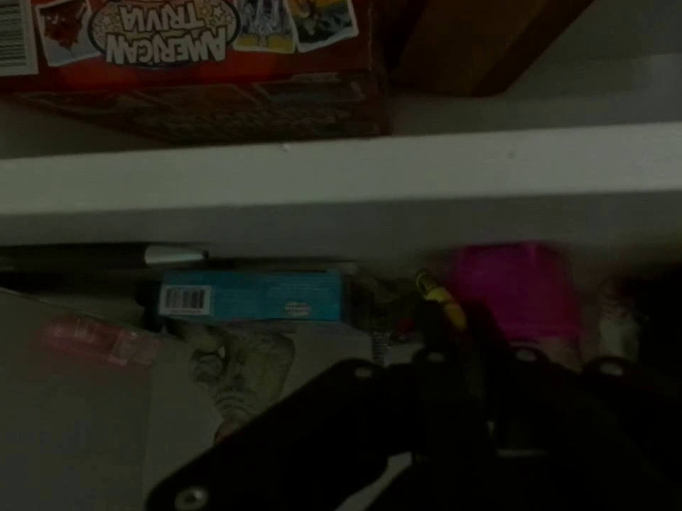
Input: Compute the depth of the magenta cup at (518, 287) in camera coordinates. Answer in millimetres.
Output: 198
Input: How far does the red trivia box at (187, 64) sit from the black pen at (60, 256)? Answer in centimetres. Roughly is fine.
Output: 17
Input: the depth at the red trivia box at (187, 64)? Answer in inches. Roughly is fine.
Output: 13
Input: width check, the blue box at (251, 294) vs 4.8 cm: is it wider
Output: no
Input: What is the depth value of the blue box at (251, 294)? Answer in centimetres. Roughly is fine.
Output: 23
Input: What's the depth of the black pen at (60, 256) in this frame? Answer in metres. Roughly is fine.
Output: 0.22
